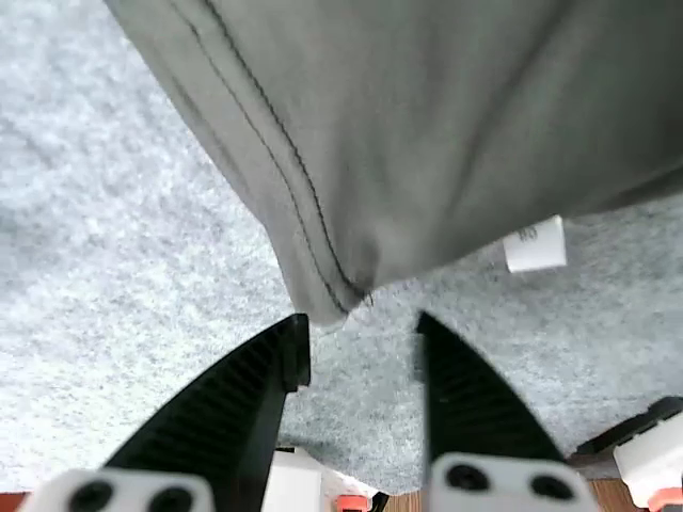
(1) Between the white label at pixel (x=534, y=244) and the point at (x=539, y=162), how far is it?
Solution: 36 millimeters
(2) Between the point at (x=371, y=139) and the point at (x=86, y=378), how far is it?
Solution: 189 millimeters
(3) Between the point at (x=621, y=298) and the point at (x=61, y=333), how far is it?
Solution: 225 millimeters
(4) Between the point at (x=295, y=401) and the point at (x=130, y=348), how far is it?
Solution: 81 millimeters
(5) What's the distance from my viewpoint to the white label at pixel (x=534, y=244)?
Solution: That's 158 millimeters.
